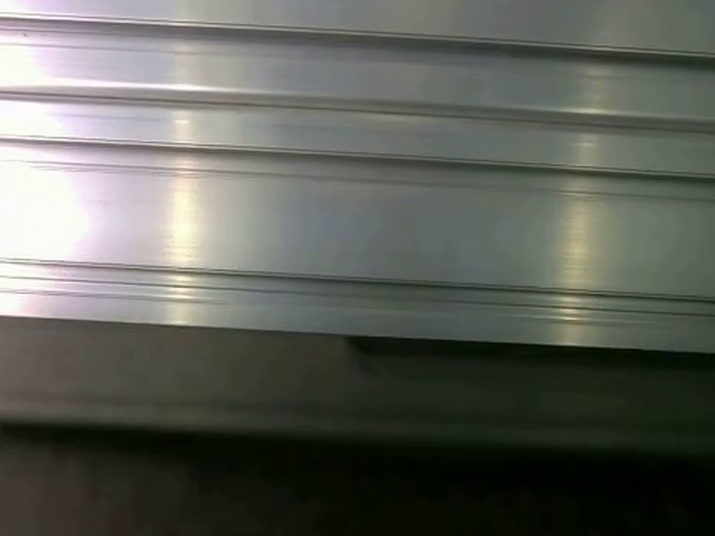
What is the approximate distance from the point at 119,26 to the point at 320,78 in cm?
6.8

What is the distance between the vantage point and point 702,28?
20.0 cm

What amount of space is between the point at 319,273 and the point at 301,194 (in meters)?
0.027

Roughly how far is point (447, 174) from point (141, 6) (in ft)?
0.373

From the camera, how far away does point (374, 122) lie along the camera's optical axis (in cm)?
19.7

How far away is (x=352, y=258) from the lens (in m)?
0.205

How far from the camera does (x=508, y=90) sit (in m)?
0.198

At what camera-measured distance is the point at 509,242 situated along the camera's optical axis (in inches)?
8.21

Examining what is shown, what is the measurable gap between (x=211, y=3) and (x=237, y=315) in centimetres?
10.3

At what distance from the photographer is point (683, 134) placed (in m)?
0.200

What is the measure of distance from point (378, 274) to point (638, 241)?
0.091m

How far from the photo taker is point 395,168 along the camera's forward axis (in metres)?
0.200

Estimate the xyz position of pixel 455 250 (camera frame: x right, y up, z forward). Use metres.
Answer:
(0.033, 0.006, 0.208)

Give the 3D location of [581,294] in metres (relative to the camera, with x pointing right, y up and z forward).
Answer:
(0.077, -0.009, 0.209)

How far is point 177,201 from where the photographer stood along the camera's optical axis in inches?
7.86

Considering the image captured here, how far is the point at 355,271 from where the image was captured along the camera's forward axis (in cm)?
20.6

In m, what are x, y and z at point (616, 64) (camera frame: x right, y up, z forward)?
(0.084, 0.066, 0.200)

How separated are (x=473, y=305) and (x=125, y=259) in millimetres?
120
